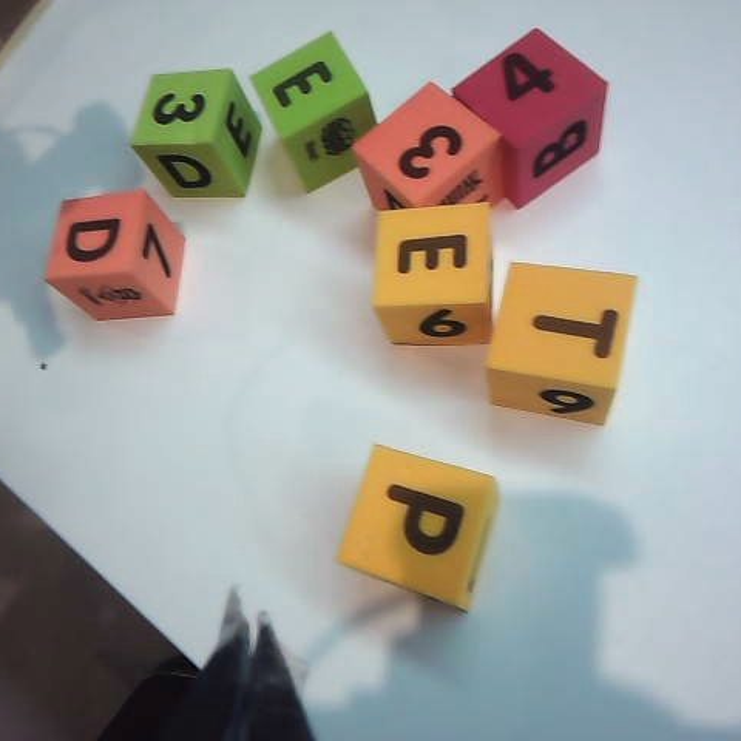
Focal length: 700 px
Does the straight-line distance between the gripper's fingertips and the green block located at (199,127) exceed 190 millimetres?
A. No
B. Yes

B

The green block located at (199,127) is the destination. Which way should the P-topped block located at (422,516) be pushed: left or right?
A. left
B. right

A

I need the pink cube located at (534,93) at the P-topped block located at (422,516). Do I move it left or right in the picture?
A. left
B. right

A

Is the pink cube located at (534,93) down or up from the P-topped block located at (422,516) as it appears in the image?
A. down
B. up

B

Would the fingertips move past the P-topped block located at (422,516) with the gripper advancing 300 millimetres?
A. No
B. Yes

B

